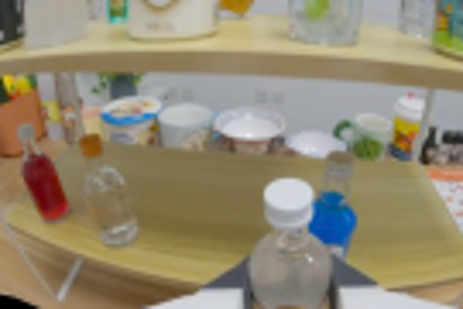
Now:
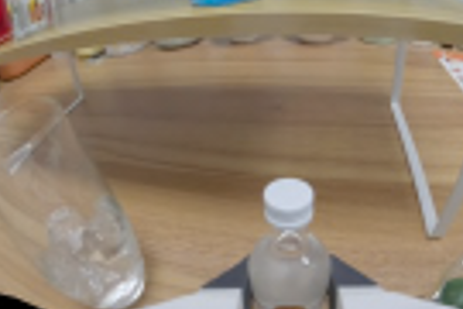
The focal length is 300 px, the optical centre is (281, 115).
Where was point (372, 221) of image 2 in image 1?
out of view
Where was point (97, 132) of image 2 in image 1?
hidden
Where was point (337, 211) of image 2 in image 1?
out of view
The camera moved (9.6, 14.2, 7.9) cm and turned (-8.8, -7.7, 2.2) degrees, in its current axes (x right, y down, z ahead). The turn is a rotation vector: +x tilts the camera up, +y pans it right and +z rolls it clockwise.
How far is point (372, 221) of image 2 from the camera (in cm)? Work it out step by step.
In image 1: out of view, so can't triangulate
Estimated depth ≈ 21.5 cm
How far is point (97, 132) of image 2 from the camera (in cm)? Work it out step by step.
In image 1: hidden, so can't triangulate
Estimated depth ≈ 33.1 cm
